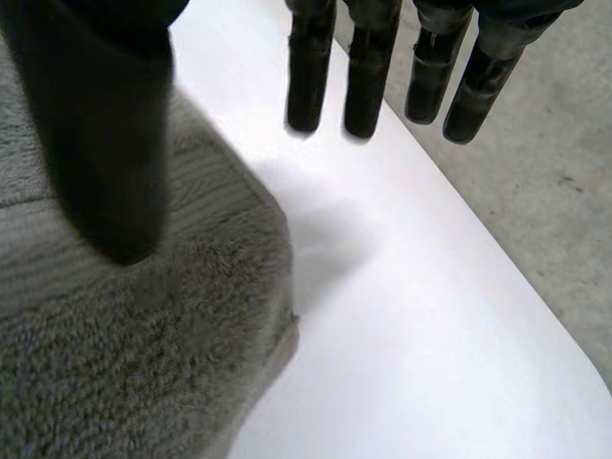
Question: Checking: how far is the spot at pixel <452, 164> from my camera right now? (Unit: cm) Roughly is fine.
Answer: 52 centimetres

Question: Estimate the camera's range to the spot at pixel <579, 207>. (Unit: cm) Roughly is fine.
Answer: 46 centimetres

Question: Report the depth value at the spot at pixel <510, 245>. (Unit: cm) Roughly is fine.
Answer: 51 centimetres

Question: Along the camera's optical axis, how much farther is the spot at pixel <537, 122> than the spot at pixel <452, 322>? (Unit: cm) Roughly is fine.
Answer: 12 centimetres

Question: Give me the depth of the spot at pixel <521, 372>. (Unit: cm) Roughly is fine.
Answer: 37 centimetres

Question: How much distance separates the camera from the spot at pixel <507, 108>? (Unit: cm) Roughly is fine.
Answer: 47 centimetres

